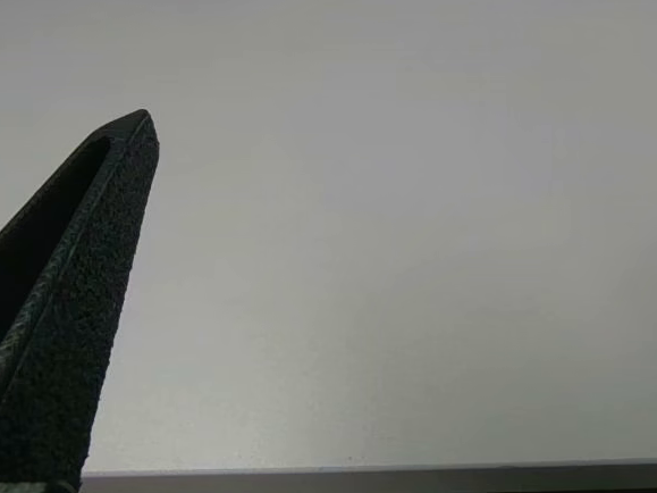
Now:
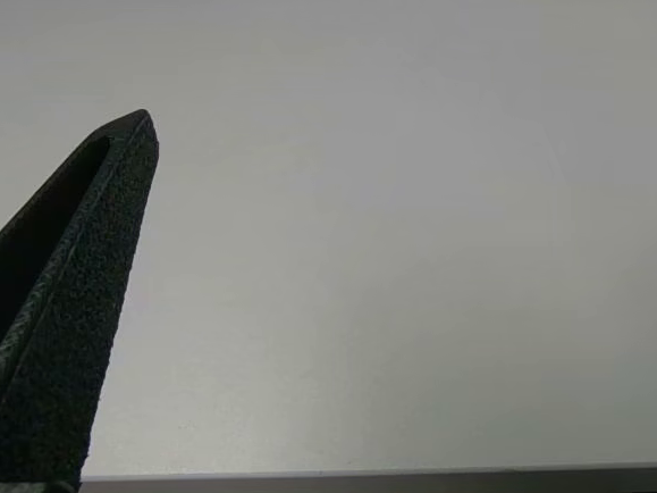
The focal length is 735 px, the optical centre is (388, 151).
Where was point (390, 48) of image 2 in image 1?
[391, 49]
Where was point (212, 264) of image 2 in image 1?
[214, 263]
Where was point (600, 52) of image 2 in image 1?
[600, 53]
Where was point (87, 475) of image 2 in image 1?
[89, 472]
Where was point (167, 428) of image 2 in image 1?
[169, 425]
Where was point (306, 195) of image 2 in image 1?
[307, 195]
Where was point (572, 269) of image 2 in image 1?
[571, 268]
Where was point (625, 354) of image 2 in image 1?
[624, 353]
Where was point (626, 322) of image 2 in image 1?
[625, 320]
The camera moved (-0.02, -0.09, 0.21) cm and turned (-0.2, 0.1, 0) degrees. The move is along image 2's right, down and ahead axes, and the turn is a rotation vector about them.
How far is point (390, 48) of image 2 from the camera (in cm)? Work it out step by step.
Match in image 1: (391, 49)
Lens distortion: small
Corrected for the turn = (391, 49) rotated by (0.2, -0.1, 0) degrees = (390, 46)
Disparity in y = 46 - 48 = -2 px, too small to triangulate
Estimated depth ~ 36.5 cm
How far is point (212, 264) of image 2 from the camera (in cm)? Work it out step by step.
Match in image 1: (214, 263)
Lens distortion: small
Corrected for the turn = (214, 263) rotated by (0.2, -0.1, 0) degrees = (213, 260)
Disparity in y = 260 - 264 = -4 px, too small to triangulate
Estimated depth ~ 27.4 cm
